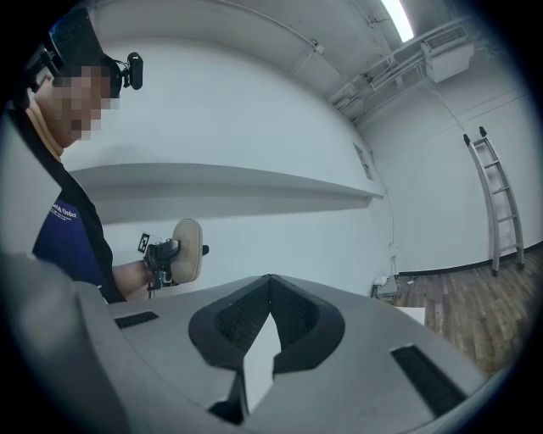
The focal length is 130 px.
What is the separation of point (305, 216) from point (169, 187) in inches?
30.82

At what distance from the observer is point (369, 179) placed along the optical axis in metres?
1.560

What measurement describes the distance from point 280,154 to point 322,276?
843 millimetres

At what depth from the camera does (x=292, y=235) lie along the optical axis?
0.748m

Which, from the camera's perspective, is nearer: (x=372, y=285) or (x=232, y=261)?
(x=232, y=261)

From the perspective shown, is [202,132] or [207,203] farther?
[207,203]

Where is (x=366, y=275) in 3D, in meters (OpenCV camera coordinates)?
(1.134, 0.740, 1.197)

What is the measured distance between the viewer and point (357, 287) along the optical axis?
1.045 meters

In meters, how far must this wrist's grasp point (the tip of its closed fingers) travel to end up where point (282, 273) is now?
0.612

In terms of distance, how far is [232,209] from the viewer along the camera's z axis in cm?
58.8

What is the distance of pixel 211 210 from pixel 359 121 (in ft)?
10.970

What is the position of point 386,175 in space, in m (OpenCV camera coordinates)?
(2.215, -0.712, 1.883)

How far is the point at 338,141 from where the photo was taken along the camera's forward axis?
122.4 centimetres

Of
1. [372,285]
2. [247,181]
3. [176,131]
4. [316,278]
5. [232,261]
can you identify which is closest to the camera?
[176,131]

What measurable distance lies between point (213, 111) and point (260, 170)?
14.30 inches

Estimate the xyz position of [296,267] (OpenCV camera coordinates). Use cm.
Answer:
(15.4, 32.1, 70.9)

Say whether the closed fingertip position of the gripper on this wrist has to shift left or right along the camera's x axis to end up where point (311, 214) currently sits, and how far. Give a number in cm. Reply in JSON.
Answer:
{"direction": "right", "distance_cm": 30.4}

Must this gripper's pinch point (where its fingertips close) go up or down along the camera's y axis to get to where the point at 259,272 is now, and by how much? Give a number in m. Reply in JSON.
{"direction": "down", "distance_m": 0.236}

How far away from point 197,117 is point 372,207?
2239mm

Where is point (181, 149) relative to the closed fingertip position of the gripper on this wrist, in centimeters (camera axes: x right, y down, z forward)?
(-29.8, -27.3, 25.5)

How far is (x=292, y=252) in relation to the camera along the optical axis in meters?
0.717

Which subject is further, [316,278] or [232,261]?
[316,278]

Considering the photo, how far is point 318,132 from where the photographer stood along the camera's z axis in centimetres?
97.4

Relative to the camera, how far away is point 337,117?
5.141ft

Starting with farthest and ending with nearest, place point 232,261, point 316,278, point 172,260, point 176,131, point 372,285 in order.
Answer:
point 372,285, point 316,278, point 232,261, point 176,131, point 172,260

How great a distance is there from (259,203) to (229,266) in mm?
351

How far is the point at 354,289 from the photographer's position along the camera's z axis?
1.002 metres
